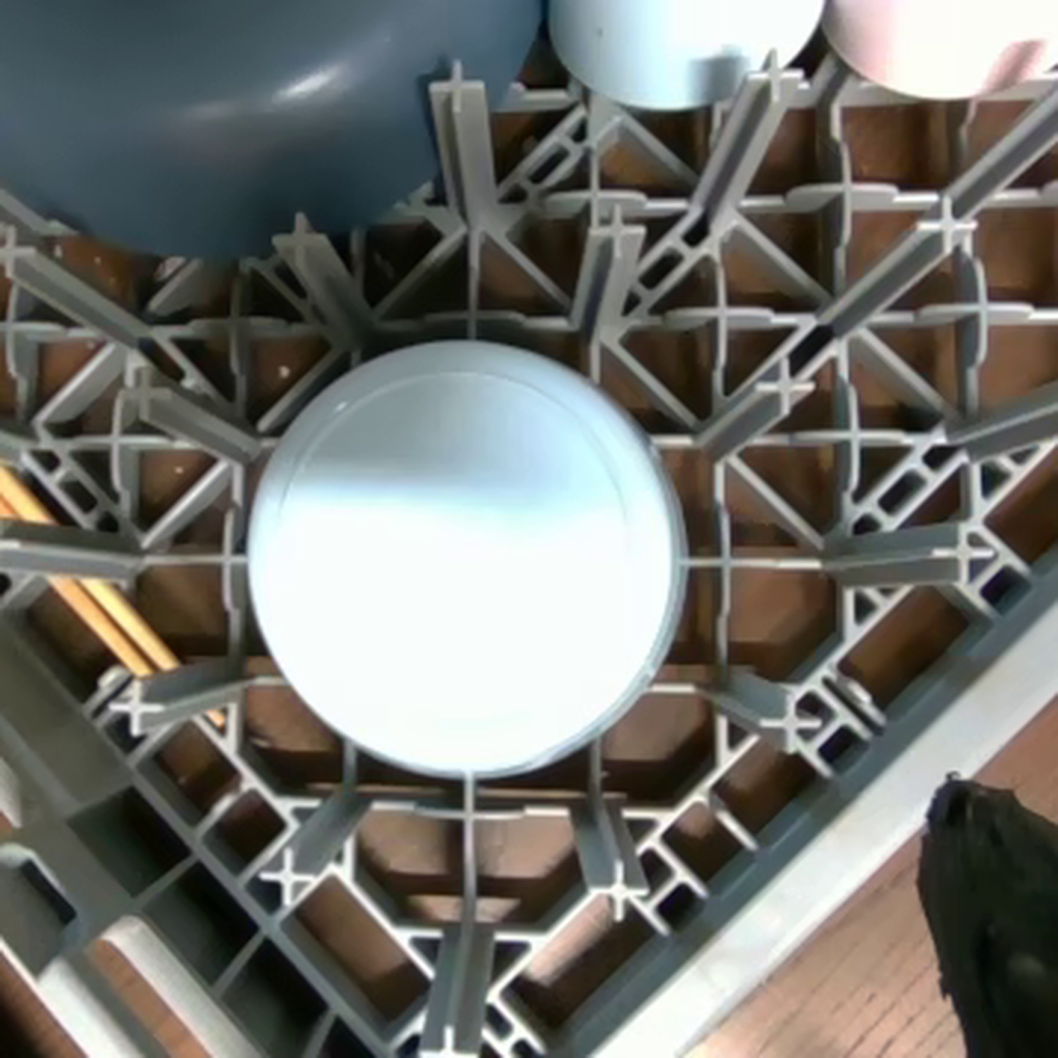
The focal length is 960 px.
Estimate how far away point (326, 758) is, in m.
0.31
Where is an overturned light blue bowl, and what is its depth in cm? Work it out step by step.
Location: (468, 557)
Edge pixels: (311, 404), (620, 713)
Apparent span = √((620 − 311)² + (713 − 404)²) = 437 px
Real span ≈ 10.2 cm
Depth = focal length × real span ÷ apparent span = 960 × 10.2 ÷ 437 = 22.4 cm
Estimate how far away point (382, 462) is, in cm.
22.2
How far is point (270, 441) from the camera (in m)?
0.30
